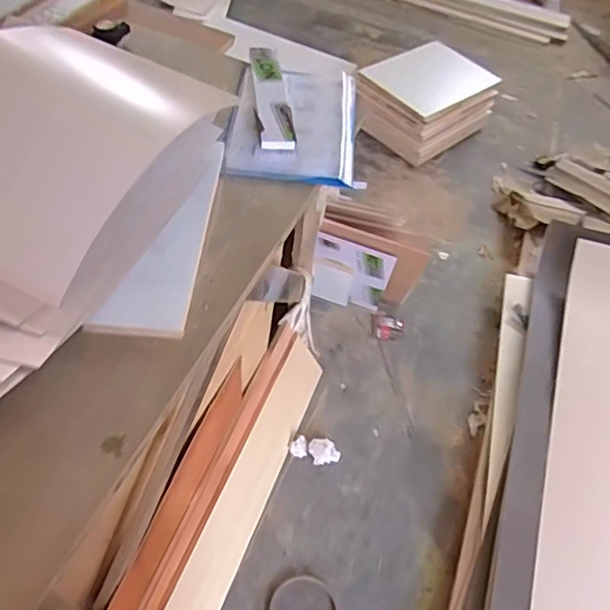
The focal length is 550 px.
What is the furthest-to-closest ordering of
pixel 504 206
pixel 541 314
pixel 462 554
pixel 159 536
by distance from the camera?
pixel 504 206
pixel 541 314
pixel 462 554
pixel 159 536

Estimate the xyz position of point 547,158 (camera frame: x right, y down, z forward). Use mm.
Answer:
(1107, -668, 2516)

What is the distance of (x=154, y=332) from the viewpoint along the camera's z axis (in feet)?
2.406

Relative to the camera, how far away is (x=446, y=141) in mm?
2425

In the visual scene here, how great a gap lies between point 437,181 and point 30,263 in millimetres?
1664

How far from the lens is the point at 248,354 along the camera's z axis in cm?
139.4

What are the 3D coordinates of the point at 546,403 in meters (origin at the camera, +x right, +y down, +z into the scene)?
(0.697, 0.283, 1.589)

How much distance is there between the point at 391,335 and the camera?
5.920 feet

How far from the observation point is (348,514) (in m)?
1.425

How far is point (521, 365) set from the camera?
1705mm

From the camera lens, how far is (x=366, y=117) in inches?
94.32

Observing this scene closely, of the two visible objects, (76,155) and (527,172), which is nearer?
(76,155)

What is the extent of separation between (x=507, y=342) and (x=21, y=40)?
1516 mm

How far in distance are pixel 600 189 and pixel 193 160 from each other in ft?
6.990

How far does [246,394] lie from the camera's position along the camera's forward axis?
4.653 feet

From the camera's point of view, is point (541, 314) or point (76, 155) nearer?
point (76, 155)

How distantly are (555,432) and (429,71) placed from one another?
167.2 centimetres

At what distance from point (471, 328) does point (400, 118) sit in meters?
1.007

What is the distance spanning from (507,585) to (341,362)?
74.4cm

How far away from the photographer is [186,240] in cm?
84.9

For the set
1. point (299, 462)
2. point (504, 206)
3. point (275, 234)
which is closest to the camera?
point (275, 234)

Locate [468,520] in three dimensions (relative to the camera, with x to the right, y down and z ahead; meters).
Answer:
(0.413, 0.545, 1.396)

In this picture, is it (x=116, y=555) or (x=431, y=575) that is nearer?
(x=116, y=555)
